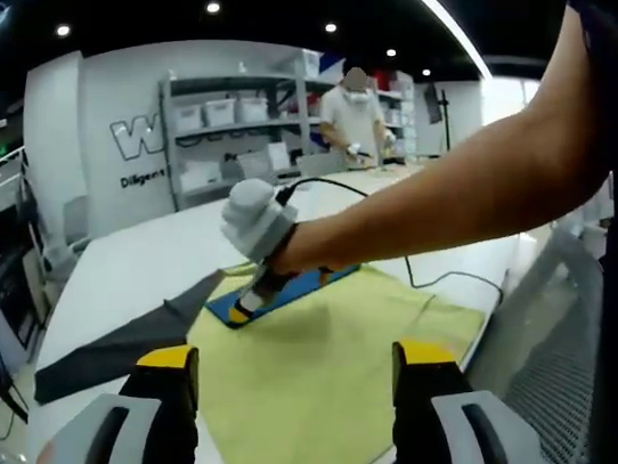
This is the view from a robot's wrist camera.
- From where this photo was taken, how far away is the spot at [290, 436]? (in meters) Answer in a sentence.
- The range from the camera to the spot at [290, 436] is 0.165 meters.
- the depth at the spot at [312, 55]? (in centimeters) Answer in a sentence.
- In camera coordinates, the spot at [312, 55] has a depth of 252.7 centimeters.
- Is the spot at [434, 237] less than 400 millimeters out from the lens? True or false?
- true
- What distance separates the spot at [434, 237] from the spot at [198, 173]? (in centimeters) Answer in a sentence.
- A straight line from the spot at [434, 237] to the spot at [198, 173] would be 225.9 centimeters long.
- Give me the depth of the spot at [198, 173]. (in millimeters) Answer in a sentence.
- In this image, the depth of the spot at [198, 173] is roughly 2065 millimeters.
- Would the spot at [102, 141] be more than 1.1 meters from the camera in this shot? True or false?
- true
